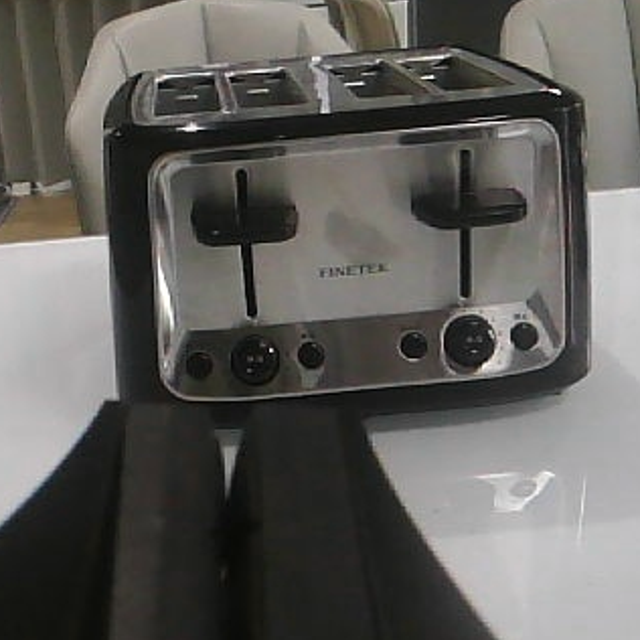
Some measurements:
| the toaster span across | 24.6 cm |
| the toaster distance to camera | 51.4 cm |
